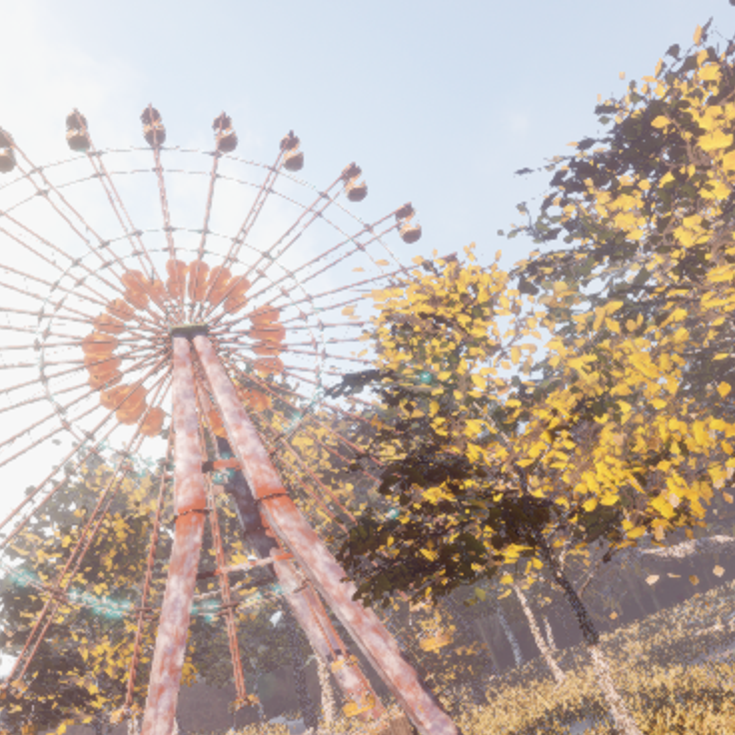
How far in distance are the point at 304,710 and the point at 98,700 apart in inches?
1290

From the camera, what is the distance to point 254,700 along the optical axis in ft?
97.7

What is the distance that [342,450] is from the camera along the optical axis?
60.9 meters

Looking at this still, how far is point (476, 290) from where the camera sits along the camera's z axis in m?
24.6

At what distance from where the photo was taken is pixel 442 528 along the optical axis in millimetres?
25483

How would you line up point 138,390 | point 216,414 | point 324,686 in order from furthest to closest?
point 324,686 → point 216,414 → point 138,390

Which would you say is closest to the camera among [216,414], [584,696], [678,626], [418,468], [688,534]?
[418,468]

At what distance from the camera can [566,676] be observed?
6057 cm

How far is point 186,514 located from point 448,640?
15536 mm

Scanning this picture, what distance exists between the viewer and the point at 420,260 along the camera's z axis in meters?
25.9

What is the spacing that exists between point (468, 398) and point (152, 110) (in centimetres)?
3711

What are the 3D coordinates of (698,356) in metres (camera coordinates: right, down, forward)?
(15.36, -0.34, 31.96)

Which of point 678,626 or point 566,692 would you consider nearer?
point 566,692

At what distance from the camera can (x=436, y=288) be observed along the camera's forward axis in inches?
959

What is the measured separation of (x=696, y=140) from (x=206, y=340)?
28.0 meters

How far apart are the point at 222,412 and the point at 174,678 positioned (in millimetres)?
14055

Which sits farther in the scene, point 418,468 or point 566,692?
point 566,692

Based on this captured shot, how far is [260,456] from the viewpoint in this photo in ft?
111

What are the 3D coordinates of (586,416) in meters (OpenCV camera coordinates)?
(7.07, 1.72, 21.84)

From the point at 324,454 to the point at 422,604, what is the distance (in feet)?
129

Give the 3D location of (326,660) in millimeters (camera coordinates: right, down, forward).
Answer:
(-2459, 16807, 35412)

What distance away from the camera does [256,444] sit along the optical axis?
112 feet

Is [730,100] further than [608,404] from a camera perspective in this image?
Yes
